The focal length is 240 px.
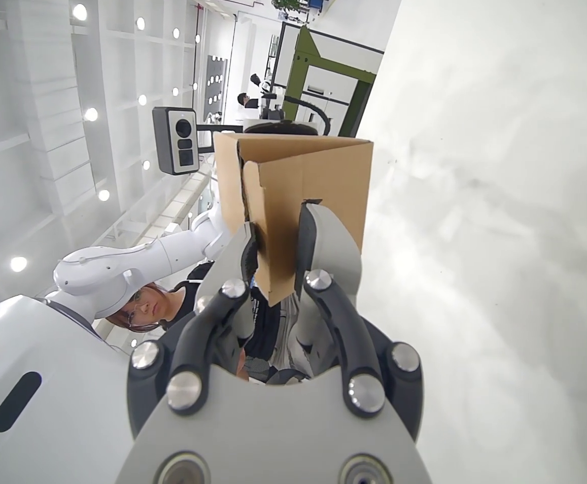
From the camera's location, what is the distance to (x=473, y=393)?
0.201 metres

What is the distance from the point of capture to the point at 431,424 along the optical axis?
23.9 cm

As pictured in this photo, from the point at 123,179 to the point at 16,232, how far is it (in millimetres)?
1857

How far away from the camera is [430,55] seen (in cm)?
30.7

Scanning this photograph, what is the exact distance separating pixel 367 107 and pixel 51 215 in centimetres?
477.0

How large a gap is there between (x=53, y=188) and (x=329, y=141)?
15.702 feet

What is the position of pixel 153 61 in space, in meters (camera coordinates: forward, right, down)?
(4.358, -2.830, -3.614)

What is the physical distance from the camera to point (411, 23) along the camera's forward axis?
0.363 m

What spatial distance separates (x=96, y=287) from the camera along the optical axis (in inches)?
17.56

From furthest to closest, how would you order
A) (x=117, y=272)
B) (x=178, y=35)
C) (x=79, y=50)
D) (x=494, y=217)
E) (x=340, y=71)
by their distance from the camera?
(x=178, y=35)
(x=79, y=50)
(x=340, y=71)
(x=117, y=272)
(x=494, y=217)

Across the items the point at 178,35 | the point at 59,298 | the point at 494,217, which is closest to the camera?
the point at 494,217

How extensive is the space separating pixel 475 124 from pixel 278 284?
24.9cm

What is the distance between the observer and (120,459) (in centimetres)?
28.6

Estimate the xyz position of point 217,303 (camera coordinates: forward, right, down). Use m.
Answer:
(0.083, -0.027, 0.021)

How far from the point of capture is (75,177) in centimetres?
350.3

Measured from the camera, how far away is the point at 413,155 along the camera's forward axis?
0.330 m

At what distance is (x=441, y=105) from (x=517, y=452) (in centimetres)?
33.0

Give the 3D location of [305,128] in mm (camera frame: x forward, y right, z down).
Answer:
(196, 7, -95)

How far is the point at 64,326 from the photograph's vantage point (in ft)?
1.113

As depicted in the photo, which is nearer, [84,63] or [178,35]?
[84,63]

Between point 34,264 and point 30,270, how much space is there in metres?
0.102

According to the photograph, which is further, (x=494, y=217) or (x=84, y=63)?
(x=84, y=63)

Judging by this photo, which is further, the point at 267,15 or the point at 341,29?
the point at 267,15
